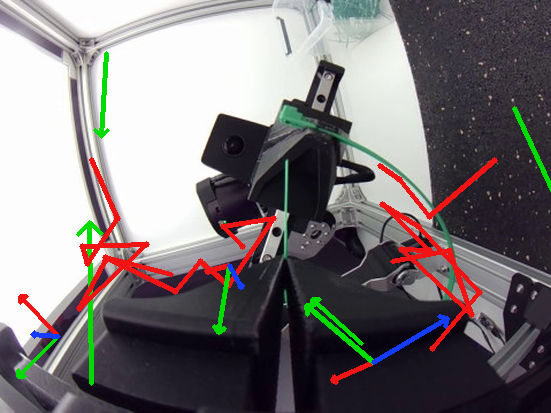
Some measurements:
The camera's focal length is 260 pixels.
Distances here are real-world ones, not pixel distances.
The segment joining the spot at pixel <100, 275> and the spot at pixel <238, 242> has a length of 43 cm.
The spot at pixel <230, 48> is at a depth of 68 cm.
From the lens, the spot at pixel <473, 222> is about 35 cm away.
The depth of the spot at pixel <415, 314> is 4 cm.
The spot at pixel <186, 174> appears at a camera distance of 73 cm.
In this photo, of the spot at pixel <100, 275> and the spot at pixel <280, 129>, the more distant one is the spot at pixel <100, 275>.
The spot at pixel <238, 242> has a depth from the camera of 76 cm.
